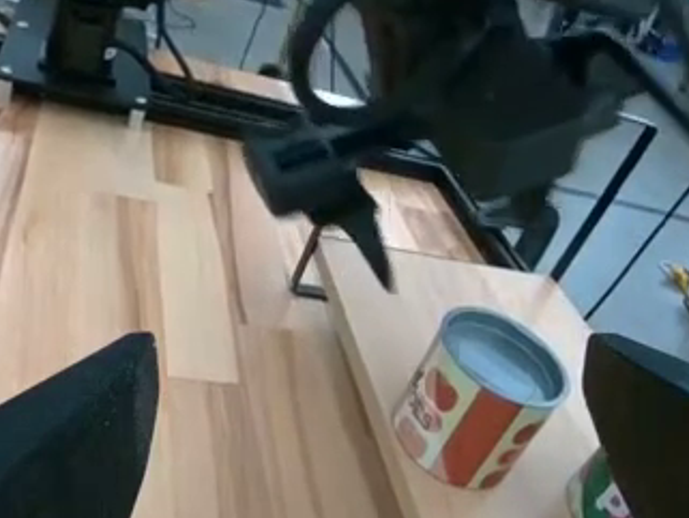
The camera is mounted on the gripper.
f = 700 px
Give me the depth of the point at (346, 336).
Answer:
Roughly 40.1 cm
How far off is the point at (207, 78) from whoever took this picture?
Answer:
Roughly 72.6 cm
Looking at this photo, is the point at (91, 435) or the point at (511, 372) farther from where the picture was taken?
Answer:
The point at (511, 372)
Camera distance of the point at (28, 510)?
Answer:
Roughly 6.7 cm
